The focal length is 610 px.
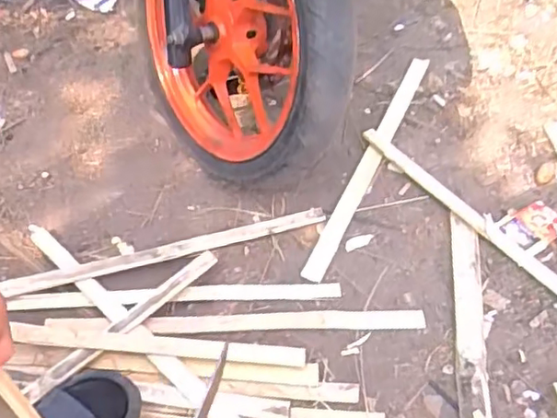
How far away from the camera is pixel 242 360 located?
791 mm

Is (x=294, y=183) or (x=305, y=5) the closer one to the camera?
(x=305, y=5)

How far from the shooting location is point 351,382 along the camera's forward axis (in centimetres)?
79.4

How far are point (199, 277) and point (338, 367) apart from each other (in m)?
0.239

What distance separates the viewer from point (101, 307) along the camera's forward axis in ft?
2.813

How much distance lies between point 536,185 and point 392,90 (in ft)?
1.070

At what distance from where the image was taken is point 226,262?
3.030 ft

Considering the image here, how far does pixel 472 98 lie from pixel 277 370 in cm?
67.5

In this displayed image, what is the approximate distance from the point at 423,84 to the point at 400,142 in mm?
184

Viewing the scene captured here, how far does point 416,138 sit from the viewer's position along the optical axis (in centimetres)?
109.3

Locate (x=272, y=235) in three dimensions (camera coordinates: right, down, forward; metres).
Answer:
(-0.010, 0.041, 0.947)

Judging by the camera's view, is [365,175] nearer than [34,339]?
No

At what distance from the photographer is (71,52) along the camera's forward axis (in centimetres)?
127.8

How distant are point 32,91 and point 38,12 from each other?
254 mm

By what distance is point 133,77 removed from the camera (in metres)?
1.225

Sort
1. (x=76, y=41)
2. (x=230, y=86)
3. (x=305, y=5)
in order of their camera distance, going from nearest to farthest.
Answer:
(x=305, y=5), (x=230, y=86), (x=76, y=41)

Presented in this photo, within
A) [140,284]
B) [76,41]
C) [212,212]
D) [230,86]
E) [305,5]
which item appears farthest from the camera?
[76,41]

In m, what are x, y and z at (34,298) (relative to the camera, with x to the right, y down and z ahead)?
(-0.350, 0.129, 0.867)

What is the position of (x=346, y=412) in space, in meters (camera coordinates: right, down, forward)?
(0.085, 0.254, 0.760)

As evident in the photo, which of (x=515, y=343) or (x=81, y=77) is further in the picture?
(x=81, y=77)

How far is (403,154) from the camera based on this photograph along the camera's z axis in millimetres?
1056

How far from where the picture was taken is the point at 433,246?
93.2 centimetres

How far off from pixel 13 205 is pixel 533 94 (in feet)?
3.172
